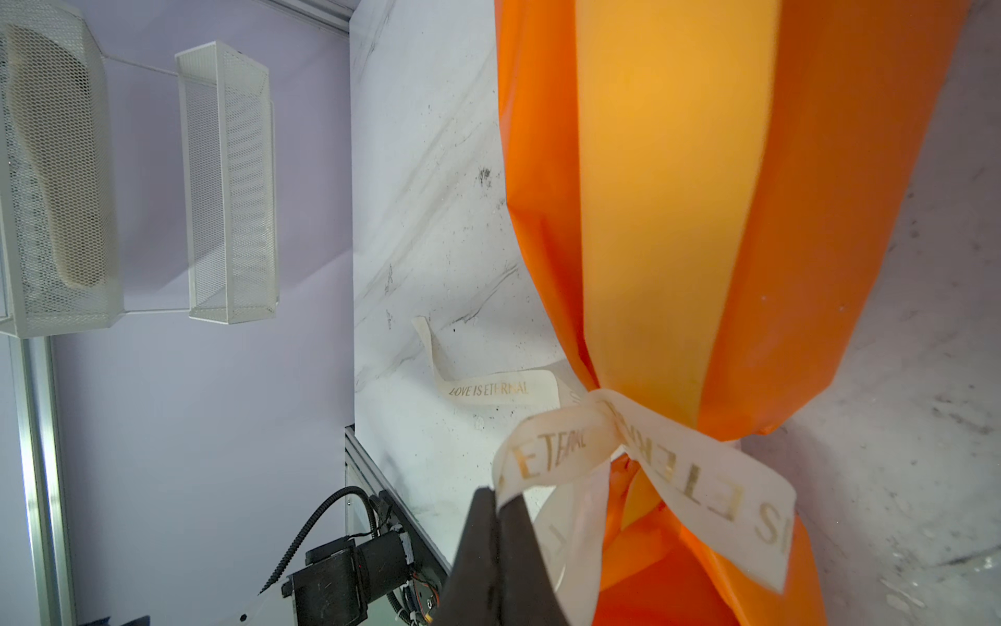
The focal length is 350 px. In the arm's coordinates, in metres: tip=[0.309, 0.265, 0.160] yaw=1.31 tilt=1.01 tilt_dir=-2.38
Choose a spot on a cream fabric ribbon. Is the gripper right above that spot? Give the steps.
Cream fabric ribbon: at (491, 389)
Where the gripper would land: (714, 407)
Offset right in the image ≈ -0.179 m
Offset up in the image ≈ -0.025 m, ignoring height (the point only appears above the landing spot because of the viewpoint)
Image right, in the arm's axes = (cos(yaw), sin(yaw)) = (cos(1.31), sin(1.31)) = (0.258, 0.966)
Image up, in the arm's axes = (-sin(yaw), cos(yaw)) = (-0.966, 0.258)
Move = offset right × image right + offset up × image up = -0.179 × (0.258, 0.966) + (-0.025) × (-0.966, 0.258) = (-0.022, -0.179) m
New position = tip + move = (0.309, 0.265) + (-0.022, -0.179) = (0.287, 0.086) m
Length of the move = √((-0.022)² + (-0.179)²) = 0.180 m
Lined up (within 0.02 m)? 0.180 ≥ 0.02, so no
